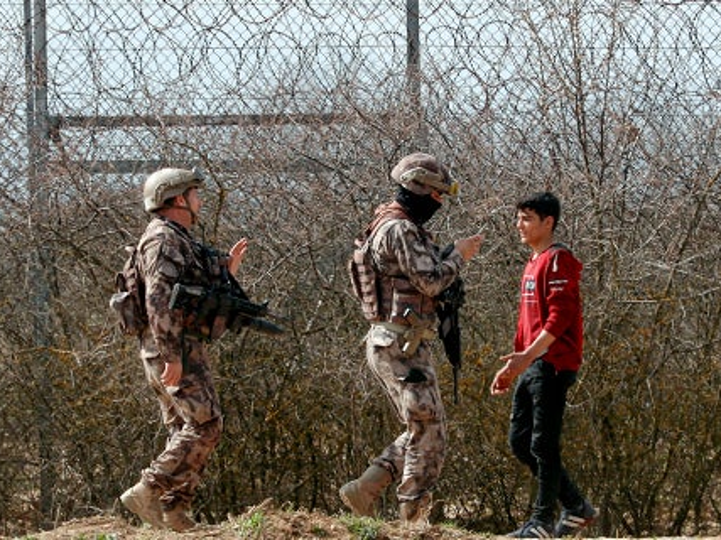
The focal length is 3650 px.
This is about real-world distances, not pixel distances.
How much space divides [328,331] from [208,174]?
976mm

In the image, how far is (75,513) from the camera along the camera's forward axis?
17.1 m

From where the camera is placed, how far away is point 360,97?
56.9ft

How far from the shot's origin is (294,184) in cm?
1720

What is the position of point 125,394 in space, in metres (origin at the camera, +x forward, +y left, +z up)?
(16.62, 1.07, -0.57)

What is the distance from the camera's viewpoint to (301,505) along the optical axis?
1708 cm

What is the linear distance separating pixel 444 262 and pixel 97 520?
1.75 metres

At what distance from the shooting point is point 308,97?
57.3ft

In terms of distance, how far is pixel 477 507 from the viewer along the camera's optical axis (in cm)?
1705

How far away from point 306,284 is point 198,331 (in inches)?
142

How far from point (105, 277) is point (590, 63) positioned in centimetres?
248

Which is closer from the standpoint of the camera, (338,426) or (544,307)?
(544,307)

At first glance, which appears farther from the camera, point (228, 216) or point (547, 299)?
point (228, 216)

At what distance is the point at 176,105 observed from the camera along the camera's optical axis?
17.4m

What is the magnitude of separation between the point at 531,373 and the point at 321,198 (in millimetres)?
3238

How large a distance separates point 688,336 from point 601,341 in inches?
22.7

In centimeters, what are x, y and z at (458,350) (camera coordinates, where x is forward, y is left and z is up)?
(1424, -38, -31)

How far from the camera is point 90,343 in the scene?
16776 millimetres

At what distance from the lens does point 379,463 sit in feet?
46.6

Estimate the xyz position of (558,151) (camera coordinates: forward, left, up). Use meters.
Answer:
(16.97, -0.92, 0.55)

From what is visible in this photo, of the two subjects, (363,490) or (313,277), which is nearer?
(363,490)
